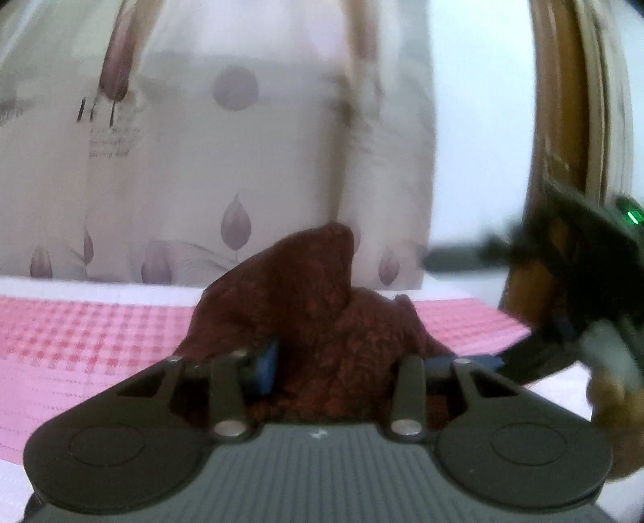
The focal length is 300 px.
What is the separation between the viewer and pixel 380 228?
1.858 feet

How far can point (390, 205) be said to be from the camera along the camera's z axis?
563 millimetres

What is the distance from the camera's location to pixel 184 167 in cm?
41.7

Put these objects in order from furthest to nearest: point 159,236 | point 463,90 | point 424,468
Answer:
point 463,90, point 159,236, point 424,468

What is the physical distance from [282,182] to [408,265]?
337 millimetres

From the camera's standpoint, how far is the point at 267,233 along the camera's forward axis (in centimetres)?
50.8

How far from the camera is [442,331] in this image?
17.90 inches

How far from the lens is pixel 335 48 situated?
0.42 m

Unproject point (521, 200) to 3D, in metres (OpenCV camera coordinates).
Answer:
(0.601, -0.199, 0.723)

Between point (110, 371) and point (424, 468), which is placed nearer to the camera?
point (424, 468)

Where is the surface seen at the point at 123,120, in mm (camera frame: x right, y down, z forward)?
(-304, -226, 342)

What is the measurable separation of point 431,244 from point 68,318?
0.70m

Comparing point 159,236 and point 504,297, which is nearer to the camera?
point 159,236

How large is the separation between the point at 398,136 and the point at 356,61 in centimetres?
16.9

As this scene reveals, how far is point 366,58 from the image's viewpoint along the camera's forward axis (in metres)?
0.40

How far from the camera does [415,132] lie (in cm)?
52.8

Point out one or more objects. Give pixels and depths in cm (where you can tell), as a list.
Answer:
- pink checked cloth (81, 334): 26.9 cm
- bunched maroon garment (322, 322)

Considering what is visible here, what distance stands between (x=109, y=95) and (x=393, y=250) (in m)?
0.60
